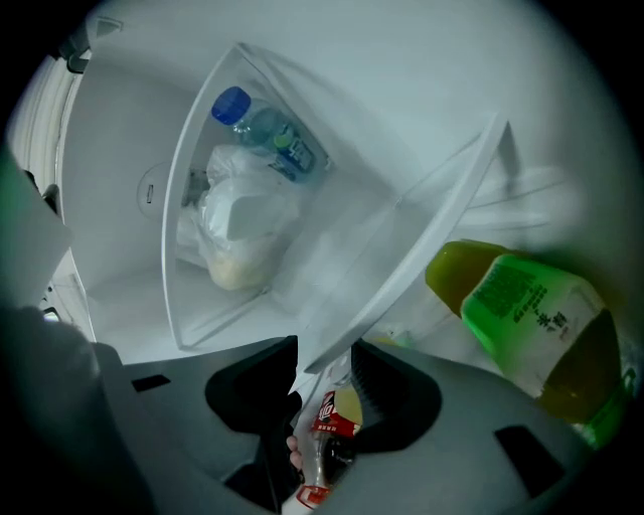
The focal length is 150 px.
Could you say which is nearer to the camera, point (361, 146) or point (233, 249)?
point (361, 146)

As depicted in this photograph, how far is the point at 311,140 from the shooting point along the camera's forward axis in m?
0.20

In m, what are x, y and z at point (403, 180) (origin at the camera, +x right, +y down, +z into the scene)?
(0.117, -0.114, 0.190)

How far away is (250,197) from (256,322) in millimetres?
297

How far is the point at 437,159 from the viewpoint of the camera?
0.10 metres

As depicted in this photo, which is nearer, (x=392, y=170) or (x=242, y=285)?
(x=392, y=170)

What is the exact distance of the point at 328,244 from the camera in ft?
1.16

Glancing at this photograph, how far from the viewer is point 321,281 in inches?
14.94

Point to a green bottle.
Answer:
[533, 321]

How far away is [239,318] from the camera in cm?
32.7

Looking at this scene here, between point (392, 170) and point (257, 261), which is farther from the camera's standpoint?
point (257, 261)

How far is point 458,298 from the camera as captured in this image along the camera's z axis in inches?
5.90

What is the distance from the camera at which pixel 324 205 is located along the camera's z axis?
335 mm

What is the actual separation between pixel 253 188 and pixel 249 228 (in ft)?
0.21

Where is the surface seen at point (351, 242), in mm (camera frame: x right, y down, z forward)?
(65, -37, 333)

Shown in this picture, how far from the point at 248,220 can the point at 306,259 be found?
19.7 centimetres

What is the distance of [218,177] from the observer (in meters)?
0.15

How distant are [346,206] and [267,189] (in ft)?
0.58
